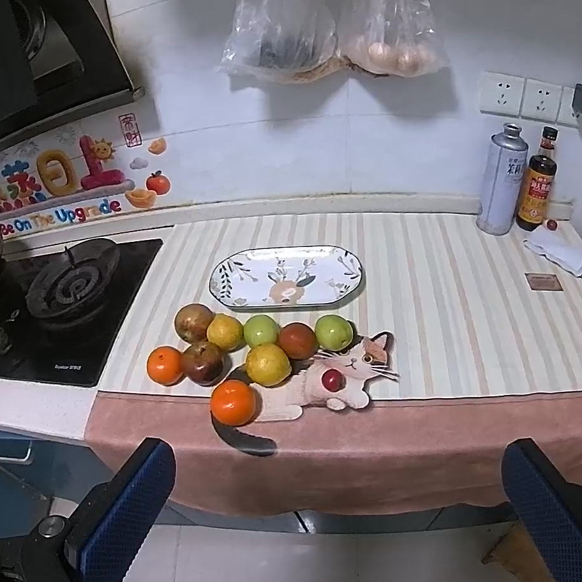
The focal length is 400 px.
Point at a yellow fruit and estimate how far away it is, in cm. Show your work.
Position in the image: (268, 365)
Edges: (246, 371), (287, 358)
Apparent size = √((287 - 246)² + (371 - 358)²) = 43 px
Physical size ≈ 6.2 cm
Depth = focal length · physical size / apparent size = 400 · 6.2 / 43 = 57.7 cm
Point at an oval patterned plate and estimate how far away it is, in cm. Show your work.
Position in the image: (282, 276)
Edges: (209, 281), (362, 273)
Apparent size = √((362 - 209)² + (281 - 273)²) = 153 px
Physical size ≈ 28.0 cm
Depth = focal length · physical size / apparent size = 400 · 28.0 / 153 = 73.2 cm
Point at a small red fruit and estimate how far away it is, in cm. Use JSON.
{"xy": [332, 380], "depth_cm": 55.8}
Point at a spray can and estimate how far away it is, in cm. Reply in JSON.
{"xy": [508, 152], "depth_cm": 65.3}
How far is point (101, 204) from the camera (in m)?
0.829
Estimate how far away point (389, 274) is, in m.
0.724
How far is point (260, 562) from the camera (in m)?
1.055
